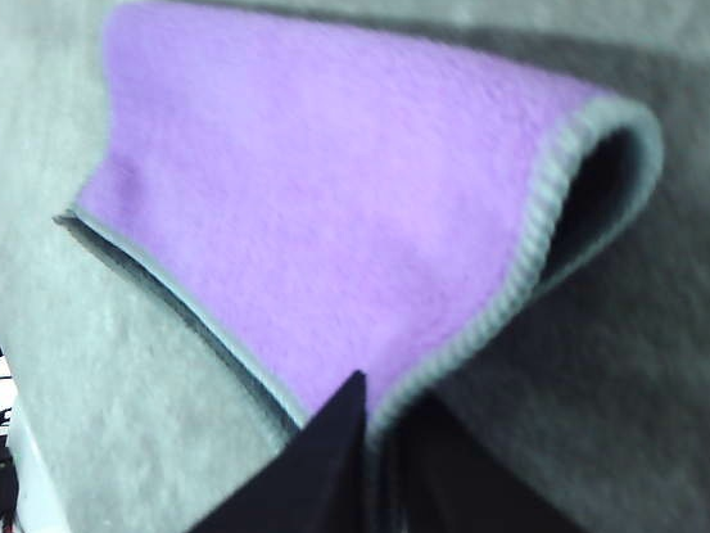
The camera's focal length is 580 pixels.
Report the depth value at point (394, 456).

Around 10.7 cm.

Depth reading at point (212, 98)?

Around 19.8 cm.

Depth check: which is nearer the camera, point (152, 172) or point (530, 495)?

Point (530, 495).

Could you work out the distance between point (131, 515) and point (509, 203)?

Around 24.9 cm.

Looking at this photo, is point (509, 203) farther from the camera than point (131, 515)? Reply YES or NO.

NO.

